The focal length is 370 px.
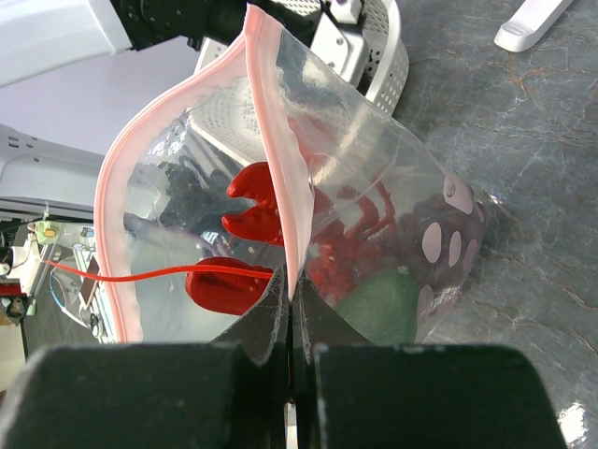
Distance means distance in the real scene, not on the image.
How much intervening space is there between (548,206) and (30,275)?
147.2cm

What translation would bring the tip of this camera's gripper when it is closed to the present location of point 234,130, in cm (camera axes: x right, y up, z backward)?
(-3.2, 7.1, -4.6)

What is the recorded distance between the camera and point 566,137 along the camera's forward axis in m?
0.326

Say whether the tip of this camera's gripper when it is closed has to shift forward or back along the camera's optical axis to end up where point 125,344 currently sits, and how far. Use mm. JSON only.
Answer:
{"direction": "back", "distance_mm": 115}

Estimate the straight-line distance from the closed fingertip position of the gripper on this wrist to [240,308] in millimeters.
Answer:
64

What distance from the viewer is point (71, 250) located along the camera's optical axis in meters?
1.157

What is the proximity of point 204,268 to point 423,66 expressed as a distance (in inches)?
14.57

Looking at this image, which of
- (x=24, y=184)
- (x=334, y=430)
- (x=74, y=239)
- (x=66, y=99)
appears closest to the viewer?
(x=334, y=430)

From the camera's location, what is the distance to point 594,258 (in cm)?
30.3

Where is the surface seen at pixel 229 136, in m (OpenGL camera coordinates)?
(-0.037, 0.048, -0.198)

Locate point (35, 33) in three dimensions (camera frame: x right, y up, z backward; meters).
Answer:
(-0.208, 0.152, -0.287)

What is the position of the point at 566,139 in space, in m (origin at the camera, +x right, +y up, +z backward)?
(0.243, 0.077, -0.326)

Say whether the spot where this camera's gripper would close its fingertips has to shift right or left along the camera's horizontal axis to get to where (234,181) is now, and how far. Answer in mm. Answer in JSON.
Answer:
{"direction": "left", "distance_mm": 31}

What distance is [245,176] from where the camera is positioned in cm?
19.4

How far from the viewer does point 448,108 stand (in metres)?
0.401

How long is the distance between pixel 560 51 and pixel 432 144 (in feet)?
0.452

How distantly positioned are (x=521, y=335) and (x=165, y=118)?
0.345 meters

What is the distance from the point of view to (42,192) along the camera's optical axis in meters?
0.409

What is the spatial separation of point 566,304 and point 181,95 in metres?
0.344

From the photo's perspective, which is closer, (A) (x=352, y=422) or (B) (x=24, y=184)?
(A) (x=352, y=422)

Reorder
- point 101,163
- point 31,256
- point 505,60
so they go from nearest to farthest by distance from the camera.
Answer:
point 505,60, point 101,163, point 31,256

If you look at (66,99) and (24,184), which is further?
(66,99)

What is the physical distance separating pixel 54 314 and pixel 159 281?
3686 mm

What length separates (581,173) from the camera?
31.6cm

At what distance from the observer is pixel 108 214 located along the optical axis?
202 millimetres

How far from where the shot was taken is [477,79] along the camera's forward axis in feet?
1.258

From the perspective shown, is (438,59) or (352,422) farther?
(438,59)
